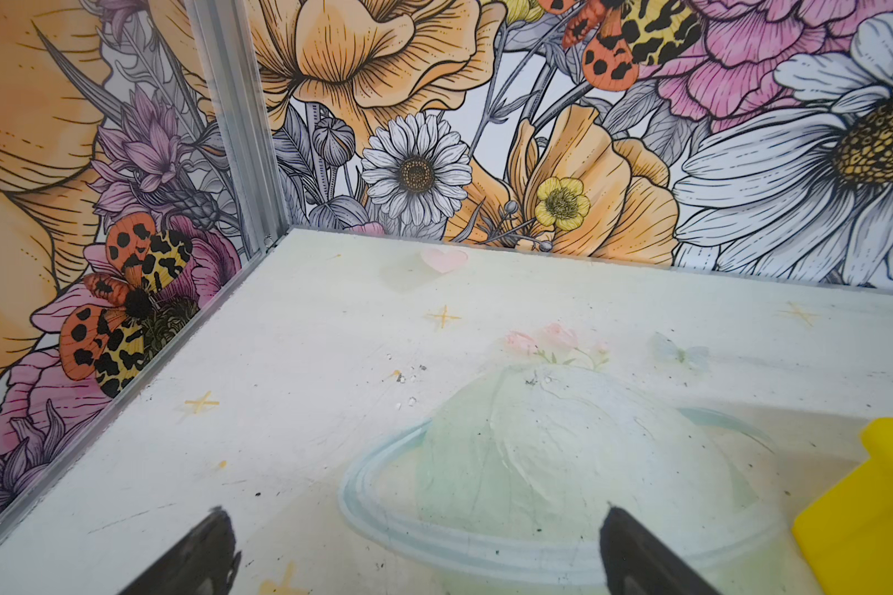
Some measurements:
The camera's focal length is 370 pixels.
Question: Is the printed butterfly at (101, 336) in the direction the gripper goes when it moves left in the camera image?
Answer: Yes

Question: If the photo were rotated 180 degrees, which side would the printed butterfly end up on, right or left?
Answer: Right

